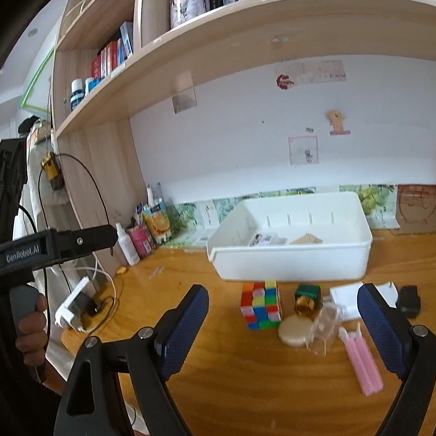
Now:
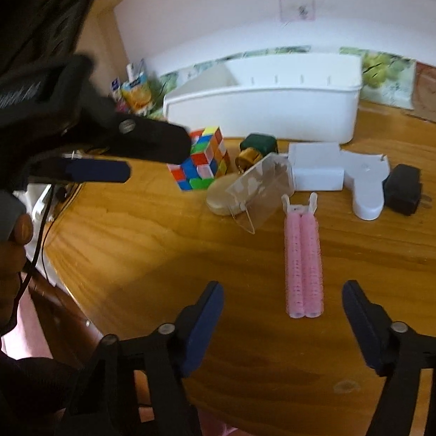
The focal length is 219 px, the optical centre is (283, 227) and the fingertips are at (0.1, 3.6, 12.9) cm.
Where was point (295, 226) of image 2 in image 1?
[354, 347]
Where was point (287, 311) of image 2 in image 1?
[363, 392]
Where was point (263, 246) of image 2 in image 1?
[334, 362]
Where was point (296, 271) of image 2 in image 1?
[363, 370]
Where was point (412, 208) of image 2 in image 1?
[417, 314]
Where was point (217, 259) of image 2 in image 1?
[303, 375]
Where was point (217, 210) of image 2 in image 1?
[291, 343]
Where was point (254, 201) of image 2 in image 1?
[320, 335]
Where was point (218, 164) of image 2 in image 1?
[280, 308]
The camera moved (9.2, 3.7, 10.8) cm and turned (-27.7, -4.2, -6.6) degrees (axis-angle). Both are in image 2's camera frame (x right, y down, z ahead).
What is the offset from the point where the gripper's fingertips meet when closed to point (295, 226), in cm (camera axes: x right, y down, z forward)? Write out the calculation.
In image 1: (354, 347)
Lens distortion: too large to triangulate
Estimated depth ≈ 17.9 cm
Right of the camera = (x - centre x) · depth / focal length = (295 - 283) · 17.9 / 219 = 1.0 cm
Down from the camera = (y - centre y) · depth / focal length = (226 - 227) · 17.9 / 219 = -0.1 cm
From the fingertips = (right, down, depth) - fingertips = (1.0, -0.1, 17.9) - (0.1, 3.6, 12.9) = (0.9, -3.7, 5.0) cm
Between the fingers? no
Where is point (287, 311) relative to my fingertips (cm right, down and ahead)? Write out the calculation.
In image 1: (363, 392)
Lens distortion: too large to triangulate
Estimated depth ≈ 14.8 cm
Right of the camera ≈ 0.3 cm
Down from the camera ≈ 6.0 cm
From the fingertips = (right, down, depth) - fingertips = (0.3, 6.0, 14.8) - (0.1, 3.6, 12.9) = (0.2, 2.4, 1.9) cm
Between the fingers? no
